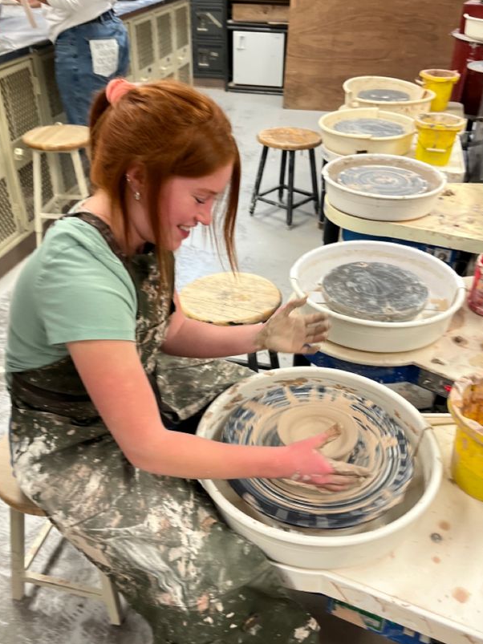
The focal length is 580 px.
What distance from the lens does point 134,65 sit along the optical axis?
14.9 ft

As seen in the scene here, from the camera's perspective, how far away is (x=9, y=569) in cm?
168

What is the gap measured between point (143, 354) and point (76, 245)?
0.32m

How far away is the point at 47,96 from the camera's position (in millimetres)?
3439

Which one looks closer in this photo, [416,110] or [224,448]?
[224,448]

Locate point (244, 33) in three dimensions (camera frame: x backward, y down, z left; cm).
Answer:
(-599, -297, -3)

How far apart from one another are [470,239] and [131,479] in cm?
130

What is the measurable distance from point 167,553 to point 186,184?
653 mm

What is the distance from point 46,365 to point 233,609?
57 centimetres

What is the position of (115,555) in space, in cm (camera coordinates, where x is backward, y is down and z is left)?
(-103, 42, 23)

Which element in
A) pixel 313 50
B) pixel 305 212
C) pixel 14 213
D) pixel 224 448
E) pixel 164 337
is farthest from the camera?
pixel 313 50

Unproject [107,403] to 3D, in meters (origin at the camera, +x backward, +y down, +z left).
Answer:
(-0.97, 0.14, 0.23)

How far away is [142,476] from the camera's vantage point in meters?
1.12

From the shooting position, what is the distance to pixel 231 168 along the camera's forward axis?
42.3 inches

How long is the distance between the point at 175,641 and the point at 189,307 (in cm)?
106

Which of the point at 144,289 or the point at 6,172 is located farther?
the point at 6,172

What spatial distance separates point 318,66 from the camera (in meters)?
5.57

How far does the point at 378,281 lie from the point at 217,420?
61cm

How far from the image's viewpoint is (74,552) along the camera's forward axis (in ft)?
5.61

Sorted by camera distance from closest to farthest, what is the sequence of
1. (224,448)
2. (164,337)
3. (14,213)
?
(224,448)
(164,337)
(14,213)

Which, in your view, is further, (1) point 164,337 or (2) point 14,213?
(2) point 14,213

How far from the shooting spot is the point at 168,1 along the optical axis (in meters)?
4.93

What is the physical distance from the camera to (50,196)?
143 inches
